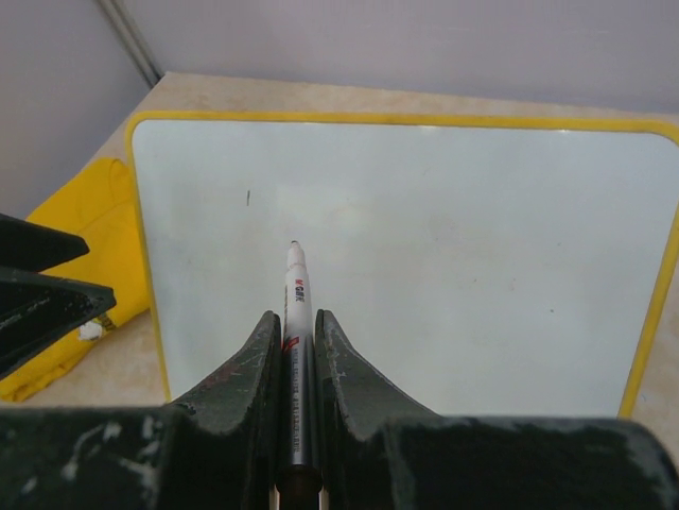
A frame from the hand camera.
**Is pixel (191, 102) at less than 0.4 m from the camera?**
No.

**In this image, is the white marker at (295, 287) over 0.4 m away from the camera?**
No.

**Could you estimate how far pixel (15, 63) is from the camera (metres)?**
0.647 m.

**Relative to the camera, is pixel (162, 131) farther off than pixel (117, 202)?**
No.

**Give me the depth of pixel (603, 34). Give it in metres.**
0.518 m.

